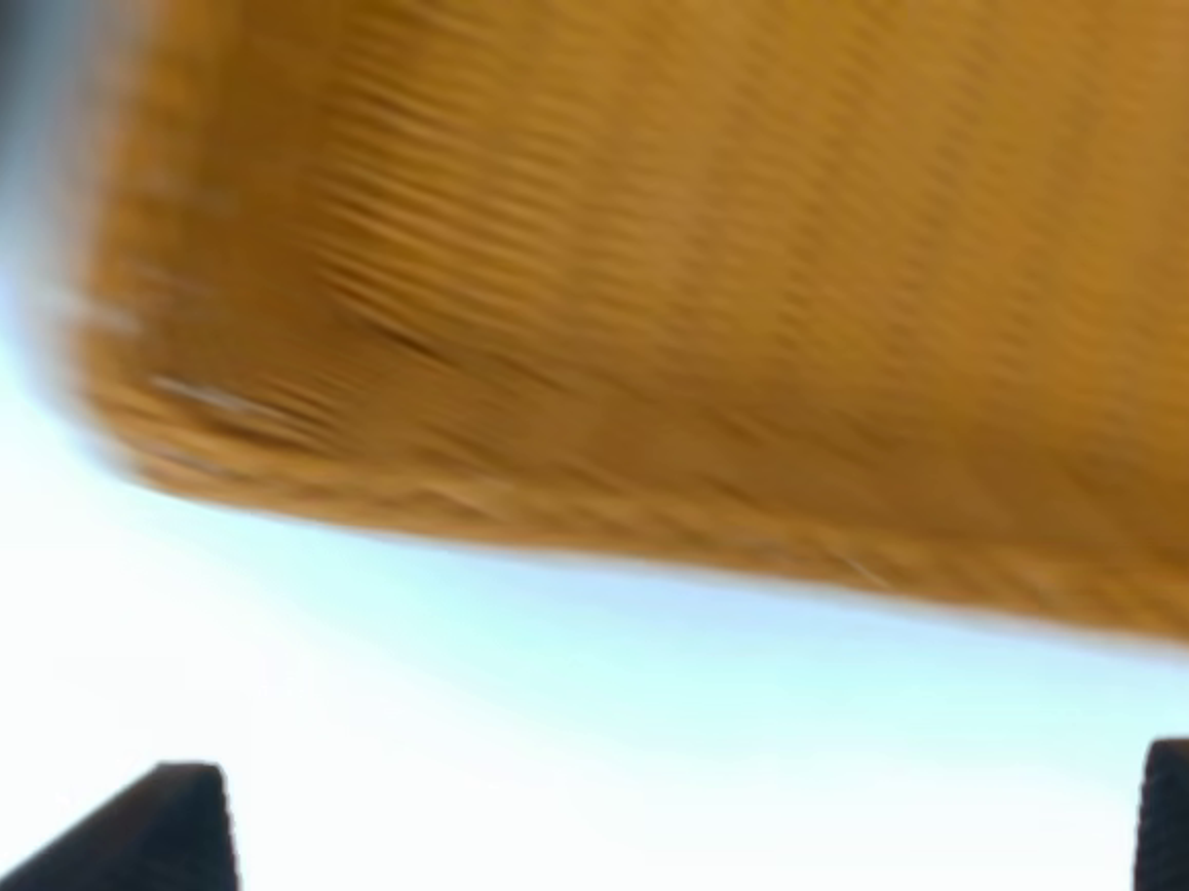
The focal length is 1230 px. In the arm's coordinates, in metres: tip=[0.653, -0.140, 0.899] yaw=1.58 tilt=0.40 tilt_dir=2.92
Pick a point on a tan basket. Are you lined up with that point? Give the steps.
Tan basket: at (769, 331)
Spot straight below the gripper: (591, 634)
Gap right in the picture ≈ 0.040 m
Gap up in the picture ≈ 0.069 m
Picture right, in the arm's axes = (cos(yaw), sin(yaw)) = (cos(1.58), sin(1.58)) = (-0.009, 1.000)
Picture up, in the arm's axes = (-sin(yaw), cos(yaw)) = (-1.000, -0.009)
Move = gap right * picture right + gap up * picture up = 0.040 * (-0.009, 1.000) + 0.069 * (-1.000, -0.009) = (-0.069, 0.039) m
New position = tip + move = (0.653, -0.140) + (-0.069, 0.039) = (0.584, -0.101) m
Distance to move = sqrt((-0.069)^2 + 0.039^2) = 0.079 m
Lined up (within 0.02 m)? 0.079 >= 0.02, so no
